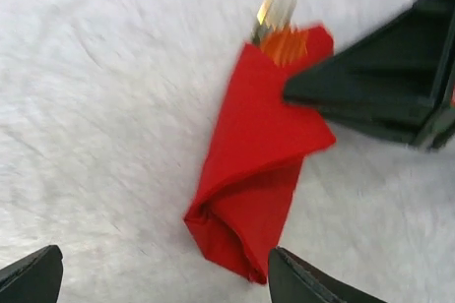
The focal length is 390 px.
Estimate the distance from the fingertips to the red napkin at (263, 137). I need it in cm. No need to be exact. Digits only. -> 11
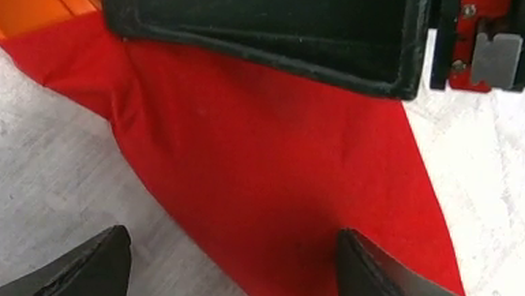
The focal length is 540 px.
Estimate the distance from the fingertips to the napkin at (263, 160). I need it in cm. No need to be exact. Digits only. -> 2
